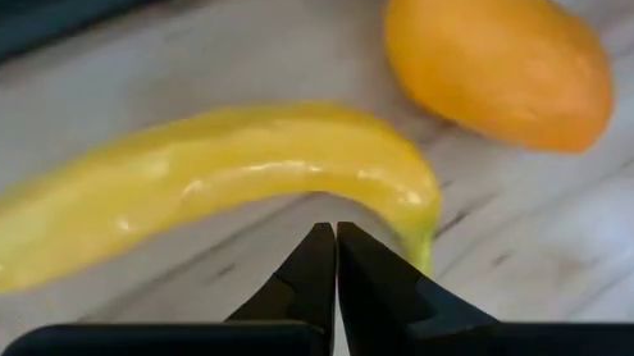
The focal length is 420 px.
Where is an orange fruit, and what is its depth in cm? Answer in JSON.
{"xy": [498, 58], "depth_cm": 14.5}
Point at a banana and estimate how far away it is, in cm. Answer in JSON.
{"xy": [233, 156], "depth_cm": 12.8}
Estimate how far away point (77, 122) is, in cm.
15.3
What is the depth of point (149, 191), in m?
0.12
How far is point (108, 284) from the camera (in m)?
0.16
